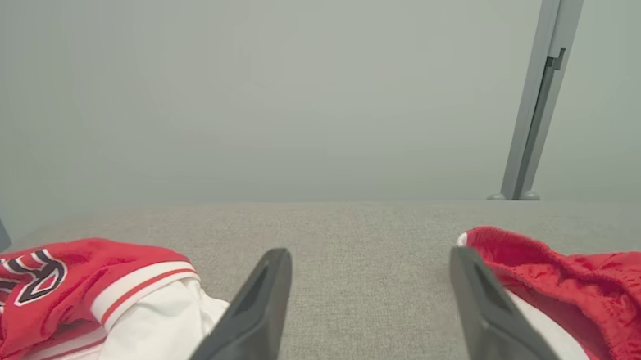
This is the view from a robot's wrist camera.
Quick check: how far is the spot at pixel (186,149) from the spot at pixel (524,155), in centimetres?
60.7 centimetres

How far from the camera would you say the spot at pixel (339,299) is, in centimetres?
28.8 centimetres

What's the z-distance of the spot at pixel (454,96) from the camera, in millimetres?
677 millimetres

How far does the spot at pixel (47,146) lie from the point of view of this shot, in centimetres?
74.9 centimetres

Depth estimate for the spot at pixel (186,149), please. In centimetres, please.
73.8 centimetres

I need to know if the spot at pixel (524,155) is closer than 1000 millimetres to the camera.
yes

